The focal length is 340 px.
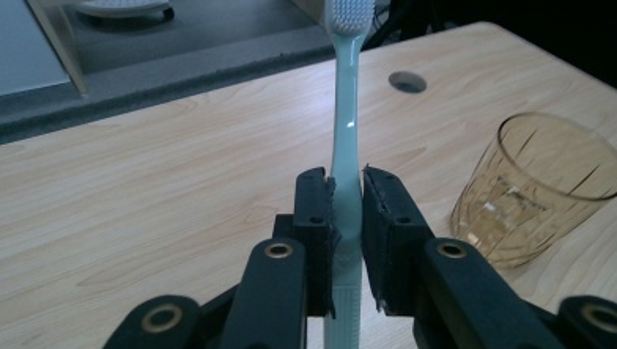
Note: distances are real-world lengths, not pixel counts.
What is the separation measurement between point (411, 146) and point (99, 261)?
0.984 ft

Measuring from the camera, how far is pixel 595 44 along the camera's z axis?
3.433ft

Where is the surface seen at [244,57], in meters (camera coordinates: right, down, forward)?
(-0.283, -0.520, 1.519)

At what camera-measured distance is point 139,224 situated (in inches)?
11.06

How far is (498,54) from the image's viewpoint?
50.0 centimetres

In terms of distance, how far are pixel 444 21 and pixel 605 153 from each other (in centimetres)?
143.6

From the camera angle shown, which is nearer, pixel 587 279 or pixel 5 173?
pixel 587 279

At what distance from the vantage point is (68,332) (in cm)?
22.3

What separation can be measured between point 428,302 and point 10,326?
28.0 cm

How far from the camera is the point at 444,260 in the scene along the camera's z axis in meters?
0.067

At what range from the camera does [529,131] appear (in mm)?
250

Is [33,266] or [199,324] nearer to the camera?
[199,324]

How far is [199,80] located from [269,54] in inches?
13.70

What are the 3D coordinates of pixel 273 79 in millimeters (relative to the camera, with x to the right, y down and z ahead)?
(-44, -118, 425)

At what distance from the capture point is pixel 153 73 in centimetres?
141.6

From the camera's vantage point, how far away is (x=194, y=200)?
0.299 metres

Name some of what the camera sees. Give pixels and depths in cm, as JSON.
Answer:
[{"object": "pale green toothbrush", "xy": [345, 139], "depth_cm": 9.6}]

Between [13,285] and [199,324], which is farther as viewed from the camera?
[13,285]
